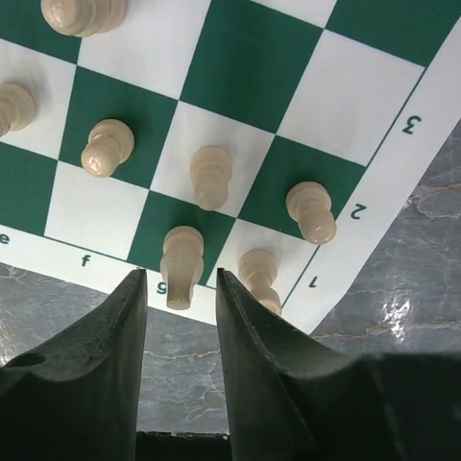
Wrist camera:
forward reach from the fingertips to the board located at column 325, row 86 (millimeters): 46
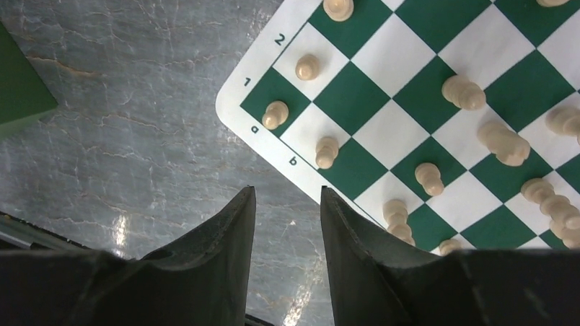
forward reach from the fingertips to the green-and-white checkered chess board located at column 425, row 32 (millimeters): 94
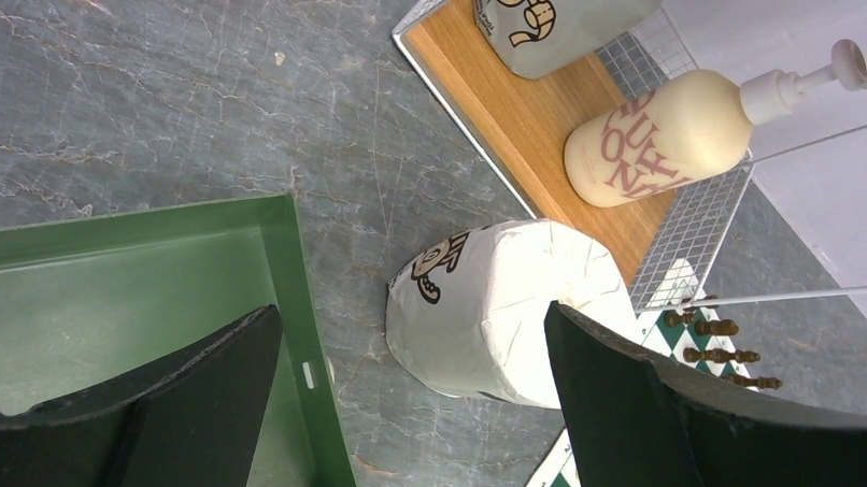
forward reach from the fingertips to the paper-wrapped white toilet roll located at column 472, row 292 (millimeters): 51
